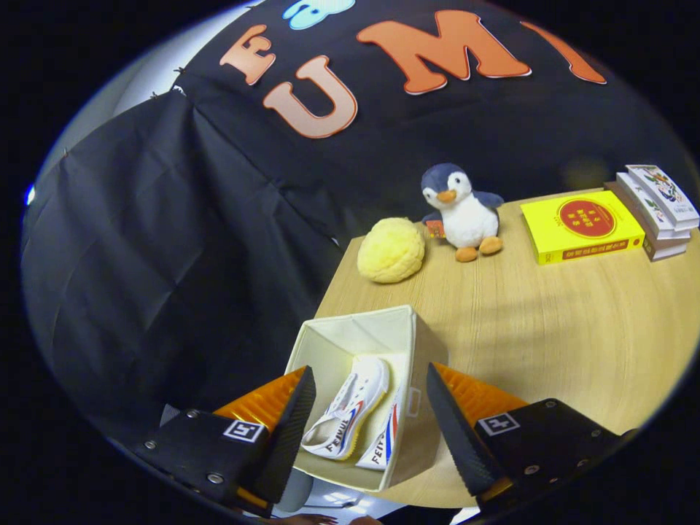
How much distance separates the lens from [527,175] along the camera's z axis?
531 millimetres

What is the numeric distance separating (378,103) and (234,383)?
1.35m

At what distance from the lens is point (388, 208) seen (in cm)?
96.1

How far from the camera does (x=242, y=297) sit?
999 mm

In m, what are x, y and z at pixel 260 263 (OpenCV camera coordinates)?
(-0.430, 0.003, 1.097)

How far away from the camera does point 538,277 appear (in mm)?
353

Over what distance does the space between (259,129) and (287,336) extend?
1137 mm

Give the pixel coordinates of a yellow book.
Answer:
(580, 226)

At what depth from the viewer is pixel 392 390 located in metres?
0.37

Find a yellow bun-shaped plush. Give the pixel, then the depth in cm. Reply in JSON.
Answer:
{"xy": [391, 250], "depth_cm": 53.8}

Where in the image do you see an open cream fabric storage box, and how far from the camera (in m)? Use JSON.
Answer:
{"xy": [394, 332], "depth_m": 0.349}

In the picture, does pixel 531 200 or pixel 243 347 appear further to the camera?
pixel 243 347

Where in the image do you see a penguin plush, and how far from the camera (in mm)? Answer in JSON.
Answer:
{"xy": [461, 211], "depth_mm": 465}

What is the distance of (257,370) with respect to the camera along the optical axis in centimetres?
96.1

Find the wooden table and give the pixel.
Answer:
(569, 328)

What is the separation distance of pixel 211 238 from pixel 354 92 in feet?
2.79

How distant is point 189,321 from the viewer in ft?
2.55

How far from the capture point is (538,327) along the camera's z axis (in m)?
0.29

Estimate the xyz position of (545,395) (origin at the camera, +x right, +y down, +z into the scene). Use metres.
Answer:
(0.281, 0.221, 0.204)

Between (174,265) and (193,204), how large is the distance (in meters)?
0.30

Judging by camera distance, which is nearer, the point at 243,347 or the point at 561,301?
the point at 561,301
